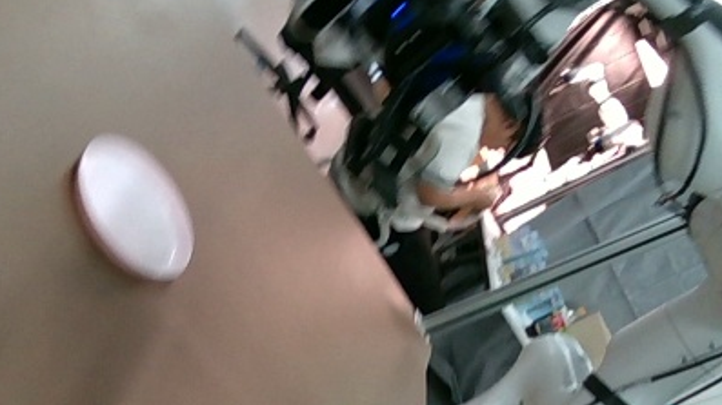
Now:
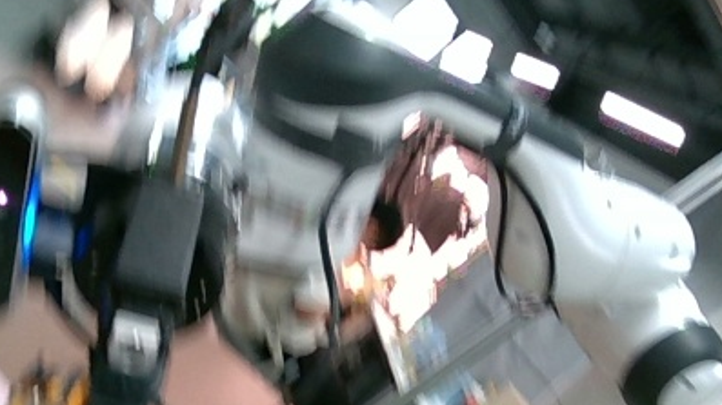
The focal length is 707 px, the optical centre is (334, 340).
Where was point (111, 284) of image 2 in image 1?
moved
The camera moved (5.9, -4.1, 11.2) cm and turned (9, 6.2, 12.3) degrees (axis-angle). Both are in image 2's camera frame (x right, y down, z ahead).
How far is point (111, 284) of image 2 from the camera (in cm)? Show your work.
Match in image 1: it moved, so can't triangulate
Estimated depth: about 41.5 cm
